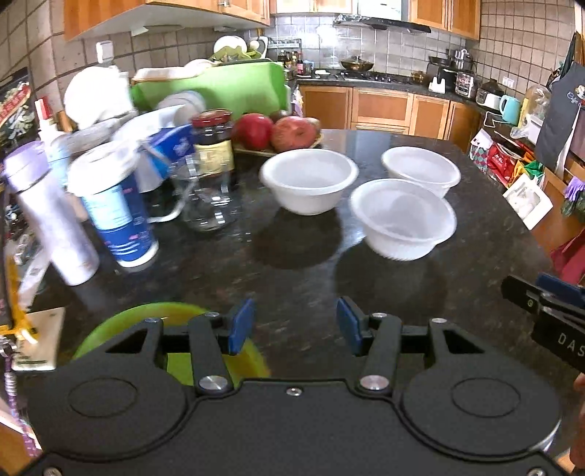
[request] Which of the spot at (467,125) or the spot at (233,173) is the shorter distance from the camera?
[reply] the spot at (233,173)
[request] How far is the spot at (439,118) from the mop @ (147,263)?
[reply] I'd need a view that shows the mop, and this one doesn't.
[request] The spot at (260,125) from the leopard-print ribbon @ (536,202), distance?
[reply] I can't tell, because I don't see any leopard-print ribbon.
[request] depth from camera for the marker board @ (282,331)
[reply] No marker board in view, so I can't say.
[request] Locate any black granite counter with one point.
[reply] (293,271)
[request] camera to the spot at (76,225) distance pls
[reply] about 26.7 cm
